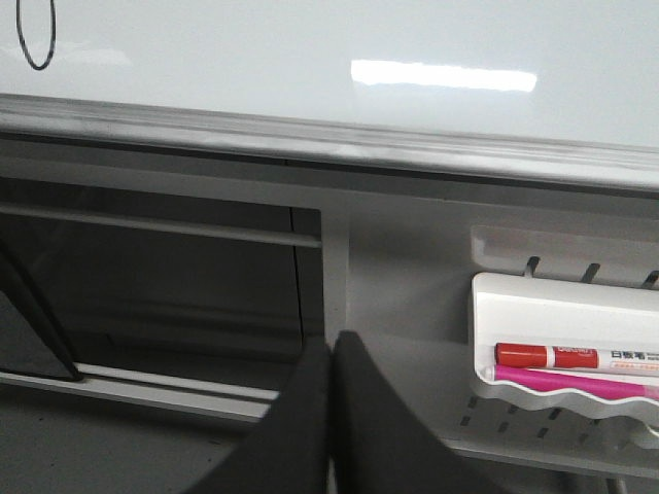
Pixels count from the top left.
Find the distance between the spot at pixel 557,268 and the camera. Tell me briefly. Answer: Depth: 35.4 cm.
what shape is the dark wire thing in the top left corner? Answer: a narrow rounded loop
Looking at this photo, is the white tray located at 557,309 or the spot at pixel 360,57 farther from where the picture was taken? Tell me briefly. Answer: Farther: the white tray located at 557,309
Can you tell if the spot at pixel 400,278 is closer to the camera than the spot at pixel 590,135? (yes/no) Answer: no
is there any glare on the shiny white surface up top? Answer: yes, a bright white streak
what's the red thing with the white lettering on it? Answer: a marker pen
